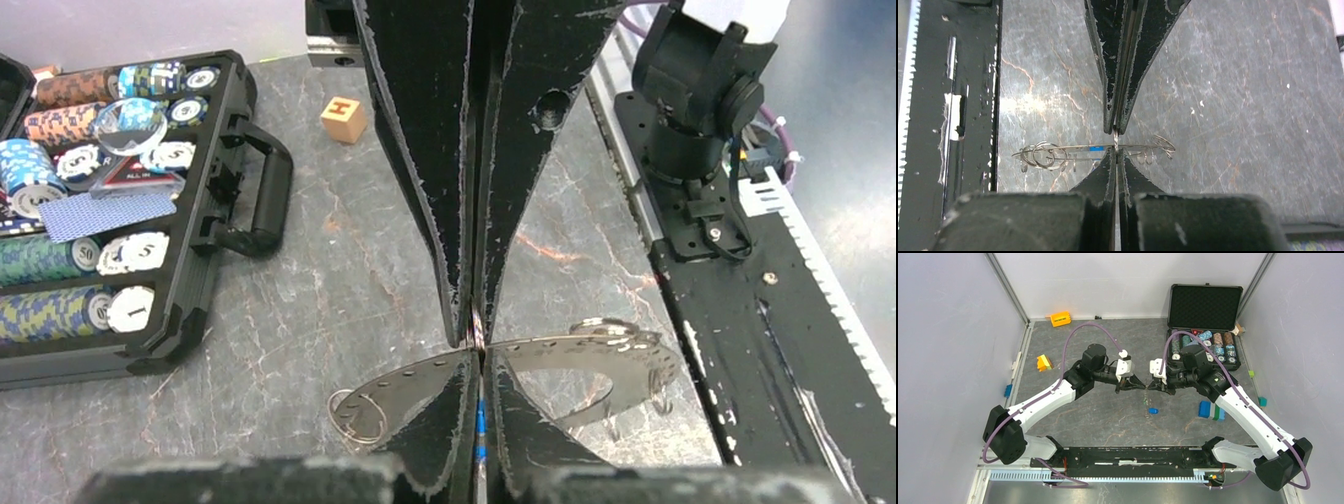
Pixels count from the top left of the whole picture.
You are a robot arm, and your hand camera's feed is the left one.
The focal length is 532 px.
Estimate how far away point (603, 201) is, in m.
0.473
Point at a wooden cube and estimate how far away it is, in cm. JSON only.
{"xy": [343, 120], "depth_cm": 50.9}
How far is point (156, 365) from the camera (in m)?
0.396
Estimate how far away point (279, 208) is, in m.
0.479
